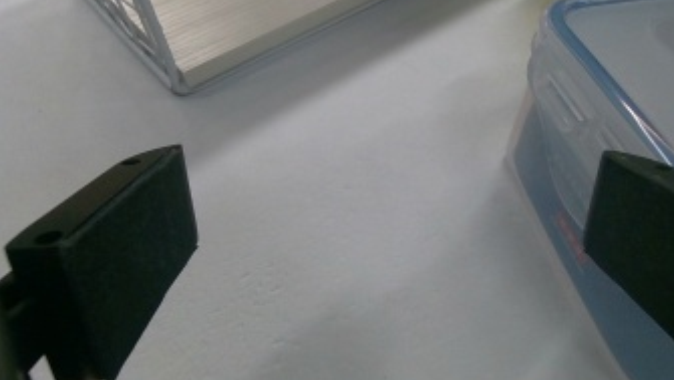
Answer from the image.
What depth would a depth sensor at the camera report for pixel column 61, row 153?
(A) 38.5 cm
(B) 19.6 cm
(B)
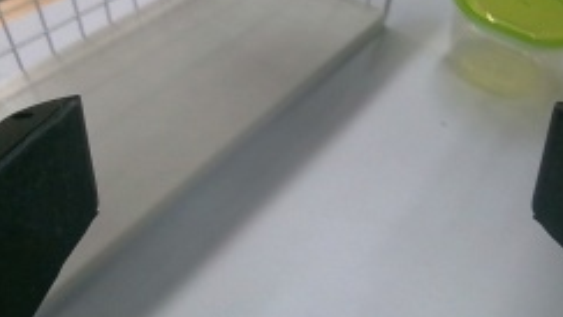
What depth would a depth sensor at the camera report for the green-lidded tub at column 524, row 15?
(A) 50.7 cm
(B) 74.7 cm
(C) 110.2 cm
(D) 34.3 cm
(D)
